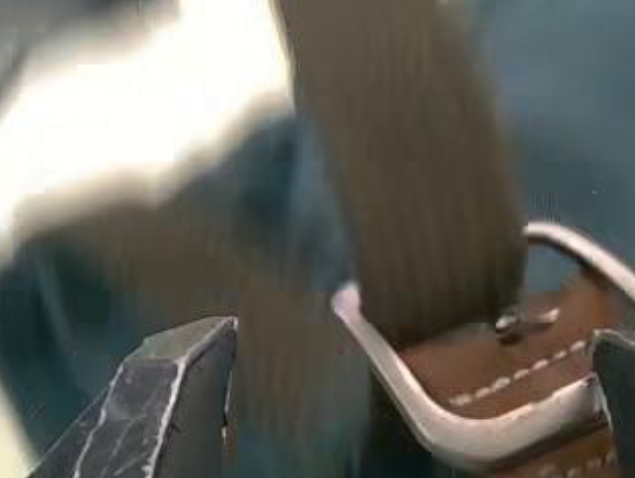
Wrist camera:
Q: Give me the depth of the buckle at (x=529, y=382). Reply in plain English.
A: The depth is 10.3 cm.
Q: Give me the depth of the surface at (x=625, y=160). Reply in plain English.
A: The depth is 20.4 cm.
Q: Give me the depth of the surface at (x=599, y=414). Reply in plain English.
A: The depth is 9.5 cm.
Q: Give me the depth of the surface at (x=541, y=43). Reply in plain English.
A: The depth is 25.7 cm.
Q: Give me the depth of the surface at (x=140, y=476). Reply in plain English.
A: The depth is 6.4 cm.
